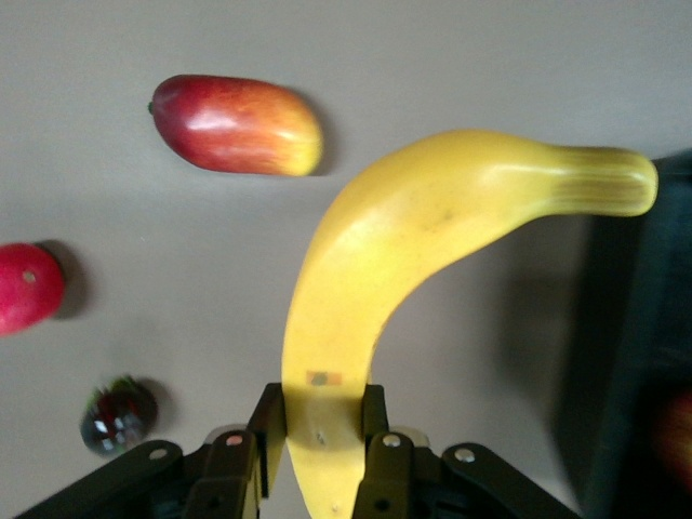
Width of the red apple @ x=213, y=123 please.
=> 2.4 inches
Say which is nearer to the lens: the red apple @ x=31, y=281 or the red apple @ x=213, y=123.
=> the red apple @ x=213, y=123
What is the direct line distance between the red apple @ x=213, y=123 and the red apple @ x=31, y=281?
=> 8.2 inches
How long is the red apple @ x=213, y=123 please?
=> 4.4 inches
